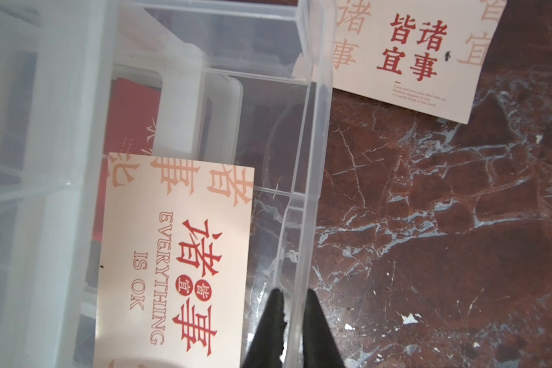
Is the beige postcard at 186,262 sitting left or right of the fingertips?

Left

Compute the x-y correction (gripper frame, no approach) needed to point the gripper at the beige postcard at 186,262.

2.5 inches to the left, 1.0 inches down

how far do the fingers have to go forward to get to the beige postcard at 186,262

1.6 inches

